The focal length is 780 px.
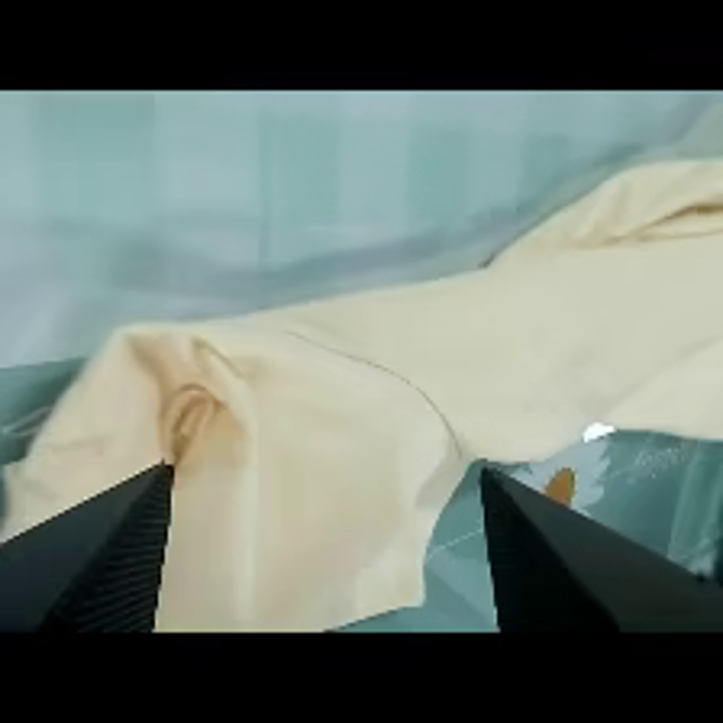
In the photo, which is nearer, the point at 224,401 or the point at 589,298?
the point at 224,401

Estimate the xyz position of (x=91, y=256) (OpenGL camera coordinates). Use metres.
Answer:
(-0.077, 0.037, -0.244)

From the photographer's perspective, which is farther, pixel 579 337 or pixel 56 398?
pixel 579 337

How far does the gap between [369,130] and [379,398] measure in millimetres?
107

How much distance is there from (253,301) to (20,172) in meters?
0.10

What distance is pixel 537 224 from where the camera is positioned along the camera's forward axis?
1.288 feet

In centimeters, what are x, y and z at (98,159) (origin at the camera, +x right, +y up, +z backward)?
(-7.3, 6.5, -23.6)

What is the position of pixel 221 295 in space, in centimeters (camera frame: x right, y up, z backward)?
(-4.2, 2.8, -28.0)

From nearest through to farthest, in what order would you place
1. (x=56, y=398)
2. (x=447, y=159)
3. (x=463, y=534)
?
(x=56, y=398)
(x=447, y=159)
(x=463, y=534)

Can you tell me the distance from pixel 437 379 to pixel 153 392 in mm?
139

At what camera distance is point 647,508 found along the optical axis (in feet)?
1.89

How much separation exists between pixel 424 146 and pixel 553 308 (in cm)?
11.4

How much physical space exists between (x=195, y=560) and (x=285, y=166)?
0.498 feet

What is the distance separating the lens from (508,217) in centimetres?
37.6

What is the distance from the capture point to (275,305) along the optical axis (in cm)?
29.8

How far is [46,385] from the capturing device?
247 millimetres

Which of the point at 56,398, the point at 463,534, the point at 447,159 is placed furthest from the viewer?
the point at 463,534

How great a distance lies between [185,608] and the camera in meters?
0.30

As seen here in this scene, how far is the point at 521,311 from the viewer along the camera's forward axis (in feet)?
1.23

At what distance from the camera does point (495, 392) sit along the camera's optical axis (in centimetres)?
37.9

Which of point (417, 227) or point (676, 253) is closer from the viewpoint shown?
point (417, 227)

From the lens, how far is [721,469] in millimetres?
655

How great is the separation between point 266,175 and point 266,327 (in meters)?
0.06
